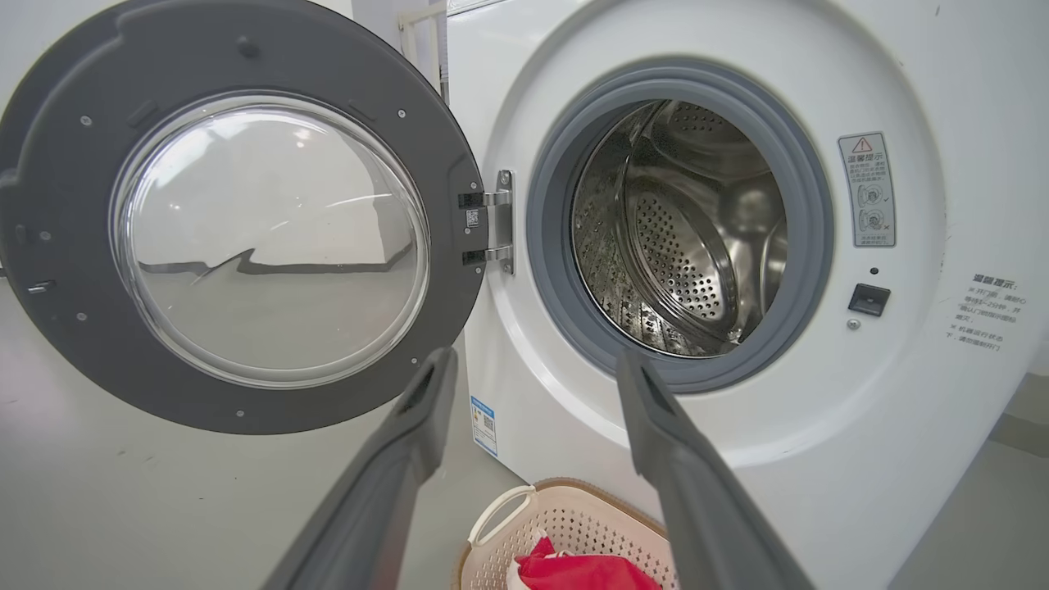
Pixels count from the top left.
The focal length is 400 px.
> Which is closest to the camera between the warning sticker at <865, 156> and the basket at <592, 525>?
warning sticker
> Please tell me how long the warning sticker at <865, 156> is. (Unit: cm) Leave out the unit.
8.5
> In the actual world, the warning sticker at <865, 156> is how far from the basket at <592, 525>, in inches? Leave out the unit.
20.9
